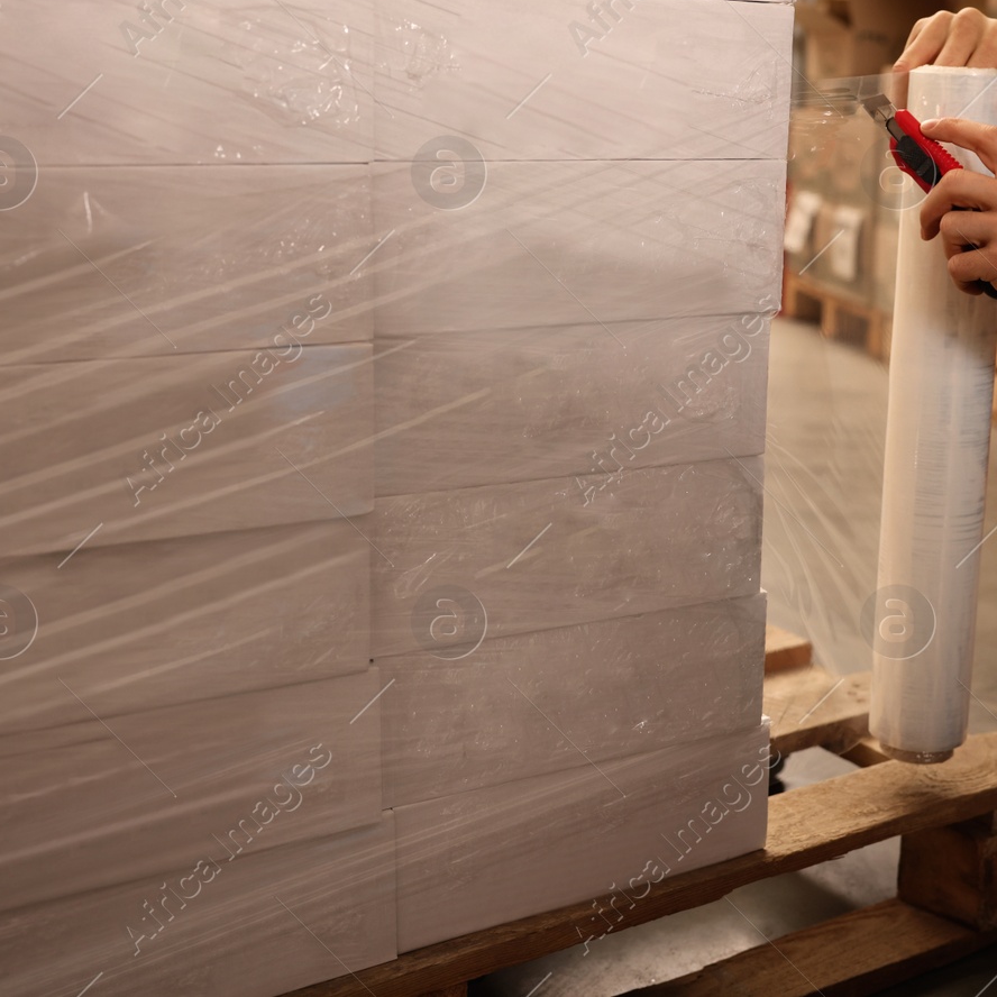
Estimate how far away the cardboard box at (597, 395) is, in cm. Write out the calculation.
Opposite edges: (377, 417), (766, 390)
Physical span ≈ 36.9 cm
Span in the image = √((766 - 377)² + (417 - 390)²) = 390 px
Focal length ≈ 1340 px
Distance = focal length · physical span / span in the image = 1340 · 36.9 / 390 = 126.8 cm
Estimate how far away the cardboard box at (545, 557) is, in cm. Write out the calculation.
Opposite edges: (373, 582), (760, 539)
Physical span ≈ 37.5 cm
Span in the image = √((760 - 373)² + (582 - 539)²) = 389 px
Distance = focal length · physical span / span in the image = 1340 · 37.5 / 389 = 129.2 cm
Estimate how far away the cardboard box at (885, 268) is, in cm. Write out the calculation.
Opposite edges: (887, 208), (879, 310)
Physical span ≈ 12.8 cm
Span in the image = √((887 - 879)² + (310 - 208)²) = 102 px
Distance = focal length · physical span / span in the image = 1340 · 12.8 / 102 = 168.2 cm
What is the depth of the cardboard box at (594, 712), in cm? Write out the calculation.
Opposite edges: (381, 734), (763, 665)
Physical span ≈ 38.7 cm
Span in the image = √((763 - 381)² + (734 - 665)²) = 388 px
Distance = focal length · physical span / span in the image = 1340 · 38.7 / 388 = 133.7 cm
